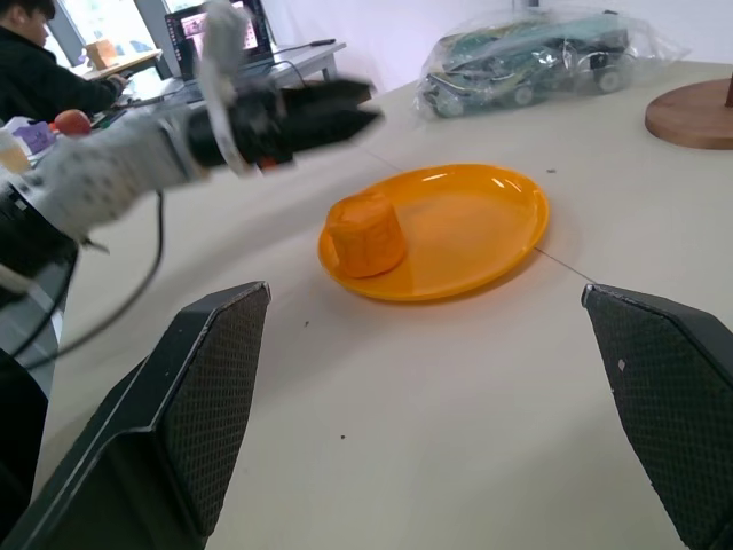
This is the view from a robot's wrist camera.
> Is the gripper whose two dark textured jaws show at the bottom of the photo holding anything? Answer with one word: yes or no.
No
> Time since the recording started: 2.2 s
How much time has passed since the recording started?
2.2 seconds
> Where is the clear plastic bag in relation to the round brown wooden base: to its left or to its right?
To its left
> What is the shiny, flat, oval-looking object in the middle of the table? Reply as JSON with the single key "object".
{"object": "plate"}
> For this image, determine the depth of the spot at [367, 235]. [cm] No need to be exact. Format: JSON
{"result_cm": 35}
